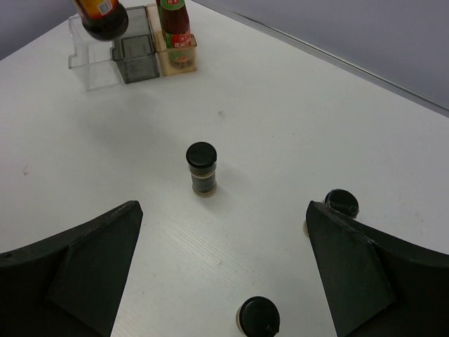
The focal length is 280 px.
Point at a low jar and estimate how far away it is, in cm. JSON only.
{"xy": [257, 316], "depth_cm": 27.1}
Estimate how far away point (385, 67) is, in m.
0.58
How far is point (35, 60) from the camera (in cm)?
59.9
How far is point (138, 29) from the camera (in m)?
0.62
